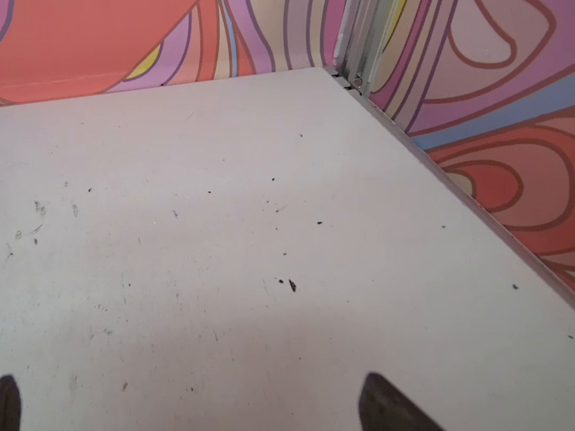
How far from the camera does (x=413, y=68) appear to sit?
1.362 ft

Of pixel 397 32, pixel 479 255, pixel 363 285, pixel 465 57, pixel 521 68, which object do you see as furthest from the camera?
pixel 397 32

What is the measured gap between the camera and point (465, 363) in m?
0.217

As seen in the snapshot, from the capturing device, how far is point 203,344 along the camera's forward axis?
0.626 ft

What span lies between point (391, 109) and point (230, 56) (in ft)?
0.646

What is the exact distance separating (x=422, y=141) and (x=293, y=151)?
0.576ft

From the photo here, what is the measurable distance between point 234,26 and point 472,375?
0.356m

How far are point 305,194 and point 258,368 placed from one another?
130 mm

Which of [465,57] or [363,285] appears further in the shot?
[465,57]

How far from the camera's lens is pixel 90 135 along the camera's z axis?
0.948 ft

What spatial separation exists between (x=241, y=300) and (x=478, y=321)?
0.128 meters

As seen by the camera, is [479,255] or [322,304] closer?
[322,304]

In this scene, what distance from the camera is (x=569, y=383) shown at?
0.223 m

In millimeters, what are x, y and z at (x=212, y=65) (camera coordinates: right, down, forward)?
(-88, -167, 410)

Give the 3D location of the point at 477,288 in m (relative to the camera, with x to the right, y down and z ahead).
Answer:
(0.104, 0.038, 0.251)

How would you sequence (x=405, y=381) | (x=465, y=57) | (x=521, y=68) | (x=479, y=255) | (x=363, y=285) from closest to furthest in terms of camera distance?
1. (x=405, y=381)
2. (x=363, y=285)
3. (x=479, y=255)
4. (x=521, y=68)
5. (x=465, y=57)

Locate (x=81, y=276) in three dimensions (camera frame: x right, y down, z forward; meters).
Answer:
(-0.126, 0.036, 0.200)

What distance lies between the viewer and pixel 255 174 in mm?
288

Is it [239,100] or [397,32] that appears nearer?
[239,100]

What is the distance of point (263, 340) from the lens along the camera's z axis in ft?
0.657

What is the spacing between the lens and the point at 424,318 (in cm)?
23.0

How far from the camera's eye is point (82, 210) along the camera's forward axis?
233 mm

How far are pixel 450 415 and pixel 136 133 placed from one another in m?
0.277
